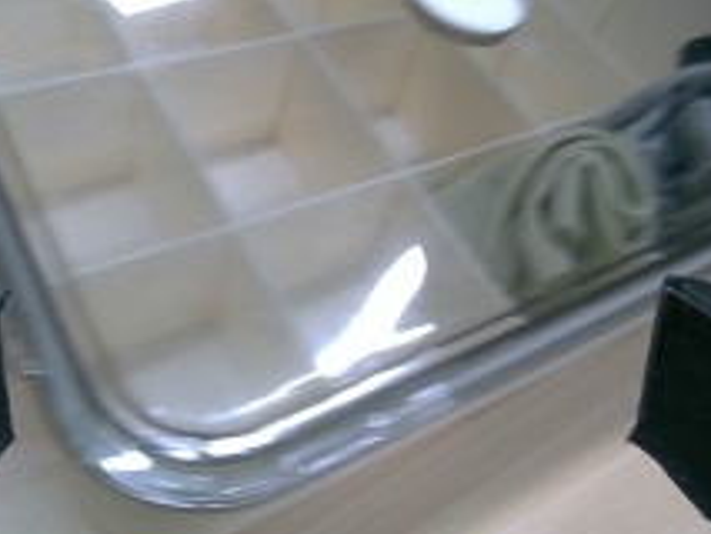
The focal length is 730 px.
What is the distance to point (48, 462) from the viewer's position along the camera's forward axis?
0.605 feet

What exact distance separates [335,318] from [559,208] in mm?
75

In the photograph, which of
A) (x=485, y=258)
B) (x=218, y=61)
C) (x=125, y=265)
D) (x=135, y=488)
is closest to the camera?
(x=135, y=488)

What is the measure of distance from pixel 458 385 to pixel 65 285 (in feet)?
0.257

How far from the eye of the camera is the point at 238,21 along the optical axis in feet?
0.877

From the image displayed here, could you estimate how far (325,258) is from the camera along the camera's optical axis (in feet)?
0.756

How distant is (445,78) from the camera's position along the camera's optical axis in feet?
0.892

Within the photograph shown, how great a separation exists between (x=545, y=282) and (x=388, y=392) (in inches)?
2.80

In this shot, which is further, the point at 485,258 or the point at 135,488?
the point at 485,258

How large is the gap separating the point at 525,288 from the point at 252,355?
7.5 centimetres

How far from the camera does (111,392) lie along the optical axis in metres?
0.122

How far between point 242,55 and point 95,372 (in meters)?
0.138

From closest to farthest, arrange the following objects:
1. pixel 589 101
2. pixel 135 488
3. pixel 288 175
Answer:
1. pixel 135 488
2. pixel 288 175
3. pixel 589 101

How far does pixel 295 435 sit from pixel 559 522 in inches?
4.88

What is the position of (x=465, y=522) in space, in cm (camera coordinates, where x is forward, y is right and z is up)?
(21.2, 3.0, -7.3)

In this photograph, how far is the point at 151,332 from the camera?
0.203m

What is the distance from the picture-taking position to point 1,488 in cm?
17.6

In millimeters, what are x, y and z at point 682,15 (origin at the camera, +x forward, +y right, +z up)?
(318, 133, 104)

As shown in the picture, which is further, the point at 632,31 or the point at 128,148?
the point at 632,31

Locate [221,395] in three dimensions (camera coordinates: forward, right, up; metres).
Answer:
(0.208, -0.039, -0.037)

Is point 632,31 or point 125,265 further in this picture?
point 632,31

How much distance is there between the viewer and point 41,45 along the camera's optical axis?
251 mm

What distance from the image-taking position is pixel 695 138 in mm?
235
